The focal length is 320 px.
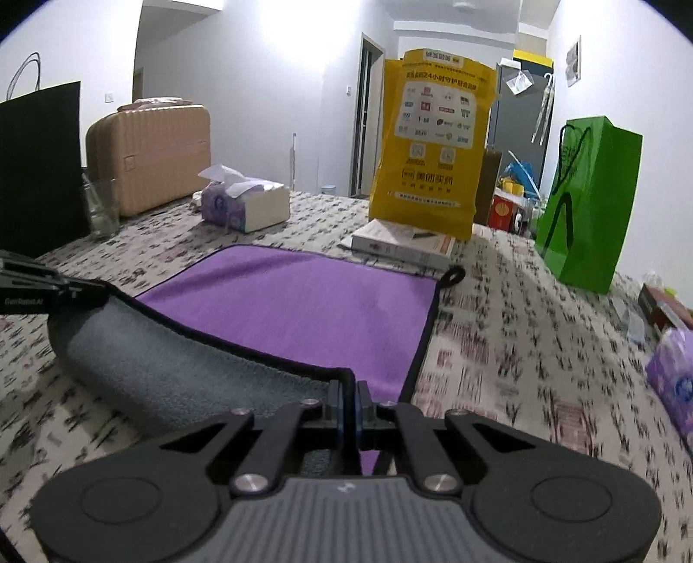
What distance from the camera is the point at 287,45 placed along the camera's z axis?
7.113 ft

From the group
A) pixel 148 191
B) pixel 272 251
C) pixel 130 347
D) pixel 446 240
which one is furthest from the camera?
pixel 148 191

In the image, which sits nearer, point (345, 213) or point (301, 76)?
point (345, 213)

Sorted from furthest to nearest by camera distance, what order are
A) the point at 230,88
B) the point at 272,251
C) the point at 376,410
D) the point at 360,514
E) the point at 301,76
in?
1. the point at 230,88
2. the point at 301,76
3. the point at 272,251
4. the point at 376,410
5. the point at 360,514

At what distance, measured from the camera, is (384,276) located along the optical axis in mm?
354

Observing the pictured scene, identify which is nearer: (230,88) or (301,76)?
(301,76)

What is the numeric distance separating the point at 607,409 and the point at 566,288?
0.250 meters

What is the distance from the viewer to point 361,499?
0.170 ft

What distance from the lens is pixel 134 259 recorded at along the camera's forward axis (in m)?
0.379

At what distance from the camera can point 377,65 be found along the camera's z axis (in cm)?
317.4

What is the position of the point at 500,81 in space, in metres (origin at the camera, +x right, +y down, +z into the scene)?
(1.360, -2.047, 2.049)

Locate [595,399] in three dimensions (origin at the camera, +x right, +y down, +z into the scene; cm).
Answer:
(21.3, 7.3, 20.8)

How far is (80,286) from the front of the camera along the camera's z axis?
19.9 cm

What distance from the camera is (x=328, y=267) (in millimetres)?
364

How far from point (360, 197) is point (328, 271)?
380.2 centimetres

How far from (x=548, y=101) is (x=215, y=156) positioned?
11.041 feet

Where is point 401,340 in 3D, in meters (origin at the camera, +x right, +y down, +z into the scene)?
(0.045, 0.021, 0.259)

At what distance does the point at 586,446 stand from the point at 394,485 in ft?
0.685

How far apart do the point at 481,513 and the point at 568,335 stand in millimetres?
325

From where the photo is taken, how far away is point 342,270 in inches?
14.16

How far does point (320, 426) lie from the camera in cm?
9.1

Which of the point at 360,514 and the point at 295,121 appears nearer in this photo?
the point at 360,514

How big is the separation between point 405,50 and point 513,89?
2349 mm
